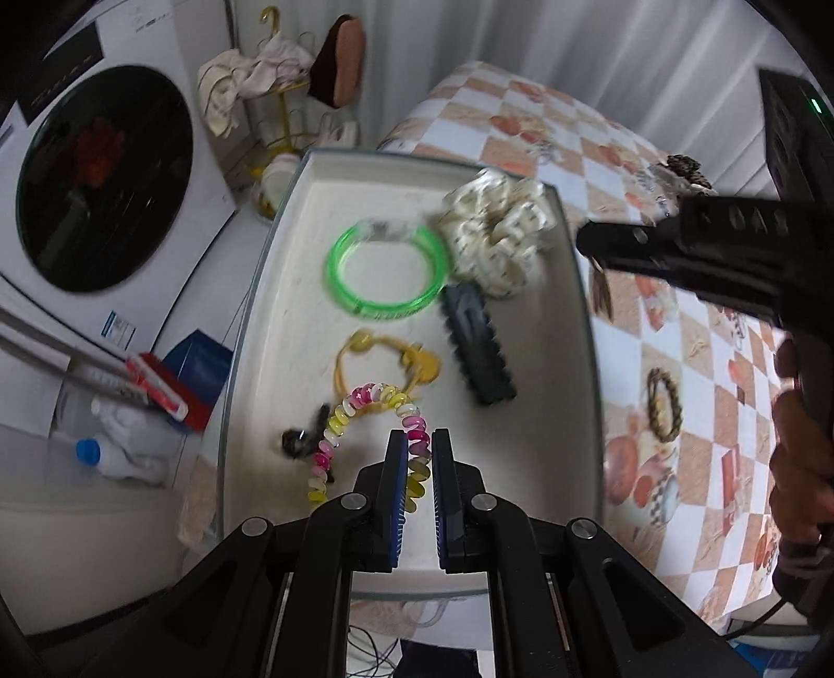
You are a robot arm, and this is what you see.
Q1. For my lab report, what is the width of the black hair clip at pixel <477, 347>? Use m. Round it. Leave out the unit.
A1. 0.03

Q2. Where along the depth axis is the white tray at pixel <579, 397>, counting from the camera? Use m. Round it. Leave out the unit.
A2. 0.19

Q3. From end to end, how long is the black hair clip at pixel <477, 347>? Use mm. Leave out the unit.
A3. 82

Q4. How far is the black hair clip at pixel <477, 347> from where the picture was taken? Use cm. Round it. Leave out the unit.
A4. 20

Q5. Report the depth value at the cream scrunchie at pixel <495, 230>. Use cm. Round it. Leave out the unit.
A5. 21

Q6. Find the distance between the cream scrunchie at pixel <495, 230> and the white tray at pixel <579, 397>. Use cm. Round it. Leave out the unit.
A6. 13

